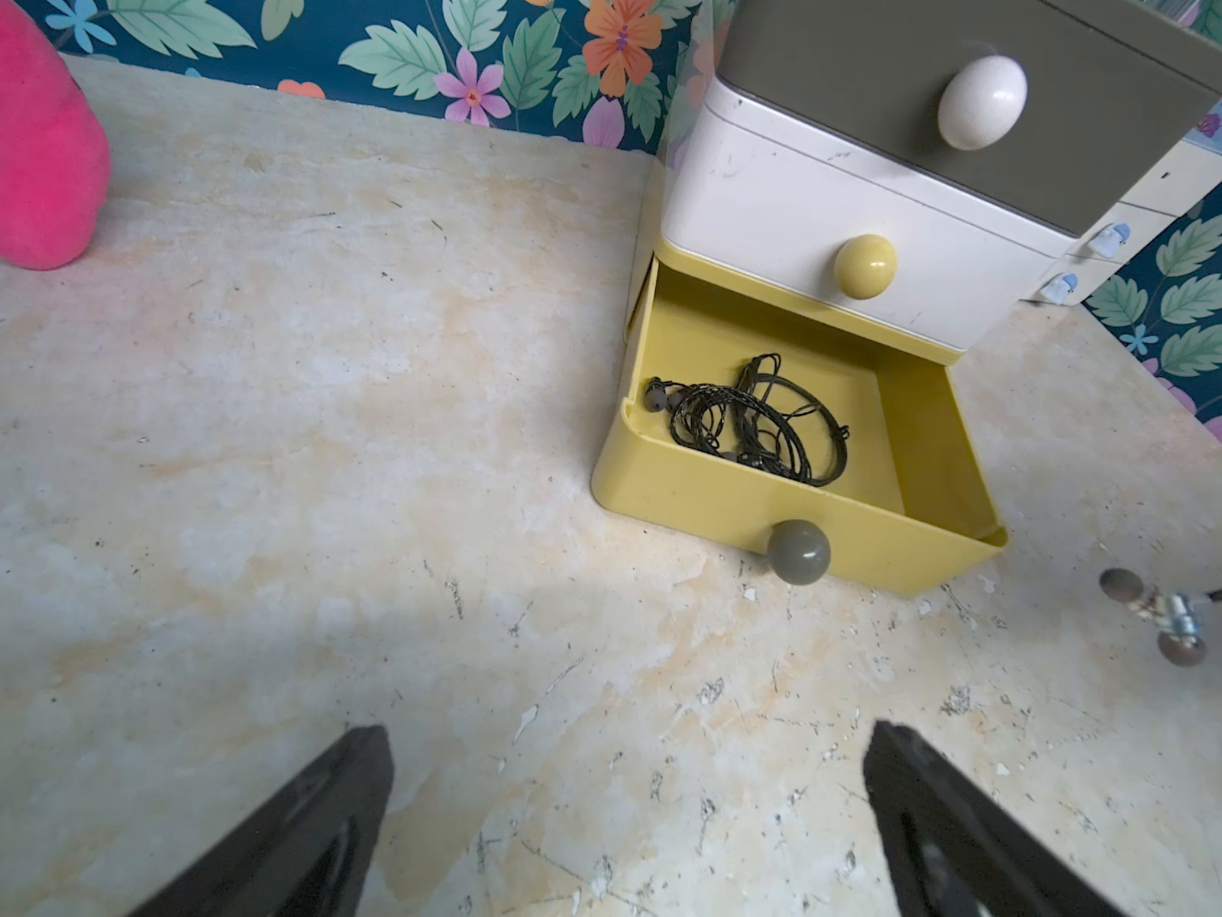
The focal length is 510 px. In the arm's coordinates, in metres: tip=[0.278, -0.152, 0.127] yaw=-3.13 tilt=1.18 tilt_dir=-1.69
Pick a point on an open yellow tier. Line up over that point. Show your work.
Open yellow tier: pixel (722, 501)
Spot straight below the gripper: (543, 829)
Gap right in the picture ≈ 0.065 m
Gap up in the picture ≈ 0.117 m
Picture right, in the arm's axes = (cos(yaw), sin(yaw)) = (cos(-3.13), sin(-3.13)) = (-1.000, -0.012)
Picture up, in the arm's axes = (-sin(yaw), cos(yaw)) = (0.012, -1.000)
Move = gap right × picture right + gap up × picture up = 0.065 × (-1.000, -0.012) + 0.117 × (0.012, -1.000) = (-0.064, -0.118) m
Goal = tip + move = (0.278, -0.152) + (-0.064, -0.118) = (0.214, -0.270) m
Distance to move = √((-0.064)² + (-0.118)²) = 0.134 m
Lined up before moving (within 0.02 m)? 0.134 ≥ 0.02, so no
